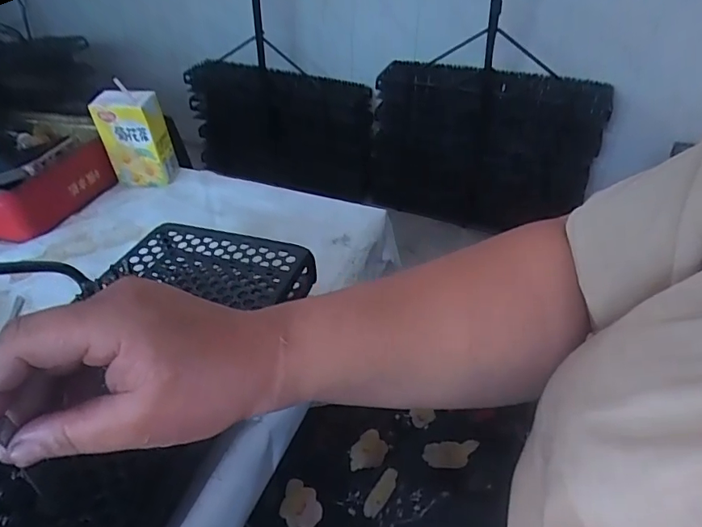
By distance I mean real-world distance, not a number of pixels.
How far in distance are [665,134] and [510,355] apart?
1.432 meters

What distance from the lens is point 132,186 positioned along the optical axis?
0.616 meters

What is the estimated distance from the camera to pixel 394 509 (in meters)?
0.306

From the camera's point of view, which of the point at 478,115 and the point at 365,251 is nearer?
the point at 365,251

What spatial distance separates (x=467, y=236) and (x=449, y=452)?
1.125 m

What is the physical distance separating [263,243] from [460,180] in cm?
112.6

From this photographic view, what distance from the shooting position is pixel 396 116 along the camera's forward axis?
4.570 feet

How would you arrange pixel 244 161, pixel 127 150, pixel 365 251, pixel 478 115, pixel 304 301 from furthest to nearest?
pixel 244 161
pixel 478 115
pixel 127 150
pixel 365 251
pixel 304 301

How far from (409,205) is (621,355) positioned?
138.9 centimetres

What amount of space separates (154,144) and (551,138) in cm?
104.5

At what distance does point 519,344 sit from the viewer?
28.6 cm

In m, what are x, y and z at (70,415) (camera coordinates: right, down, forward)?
(-0.120, 0.065, 0.215)

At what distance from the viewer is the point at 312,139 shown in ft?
4.764

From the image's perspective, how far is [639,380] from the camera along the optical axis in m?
0.178

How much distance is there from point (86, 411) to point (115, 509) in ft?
0.224

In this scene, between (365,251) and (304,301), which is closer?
(304,301)

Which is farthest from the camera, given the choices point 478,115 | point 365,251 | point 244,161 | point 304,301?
point 244,161

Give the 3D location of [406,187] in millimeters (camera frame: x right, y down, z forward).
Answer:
(169, -231, 1520)

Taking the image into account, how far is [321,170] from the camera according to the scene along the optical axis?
1.546 meters

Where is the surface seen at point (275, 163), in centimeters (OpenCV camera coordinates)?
(-23.6, -31.4, 158.0)

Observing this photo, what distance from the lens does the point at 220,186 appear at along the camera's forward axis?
61.1 centimetres

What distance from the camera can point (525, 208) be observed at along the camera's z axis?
1.467m
